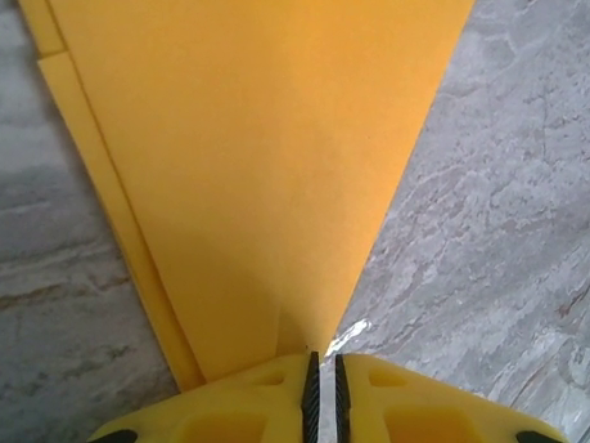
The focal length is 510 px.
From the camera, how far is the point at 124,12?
0.201 ft

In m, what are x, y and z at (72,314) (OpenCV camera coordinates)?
(-0.029, 0.012, 0.068)

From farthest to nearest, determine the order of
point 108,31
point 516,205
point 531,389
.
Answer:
point 531,389
point 516,205
point 108,31

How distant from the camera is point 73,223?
0.065 m

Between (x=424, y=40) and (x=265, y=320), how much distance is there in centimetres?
6.1

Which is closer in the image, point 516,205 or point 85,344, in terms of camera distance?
point 85,344

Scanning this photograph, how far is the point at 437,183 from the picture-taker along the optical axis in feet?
0.360

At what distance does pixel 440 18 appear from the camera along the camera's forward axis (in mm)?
96

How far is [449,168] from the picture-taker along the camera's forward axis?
11.1cm

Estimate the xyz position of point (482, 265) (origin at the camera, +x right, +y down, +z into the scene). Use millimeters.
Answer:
(49, 12, 131)

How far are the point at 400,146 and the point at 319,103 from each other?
2.3cm

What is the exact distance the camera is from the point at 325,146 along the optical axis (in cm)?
8.8

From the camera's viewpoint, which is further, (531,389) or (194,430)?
(531,389)

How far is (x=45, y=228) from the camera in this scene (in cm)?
6.3

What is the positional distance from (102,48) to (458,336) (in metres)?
0.111

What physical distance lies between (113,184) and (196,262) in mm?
18

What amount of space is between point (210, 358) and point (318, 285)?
0.078ft

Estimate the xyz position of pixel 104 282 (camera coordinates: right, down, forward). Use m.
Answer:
(-0.025, 0.008, 0.069)

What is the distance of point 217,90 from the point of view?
0.072 m

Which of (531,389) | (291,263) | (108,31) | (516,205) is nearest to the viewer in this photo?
(108,31)

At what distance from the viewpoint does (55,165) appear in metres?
0.061

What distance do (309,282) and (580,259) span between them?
4.99 inches

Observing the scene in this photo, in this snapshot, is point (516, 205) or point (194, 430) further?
point (516, 205)
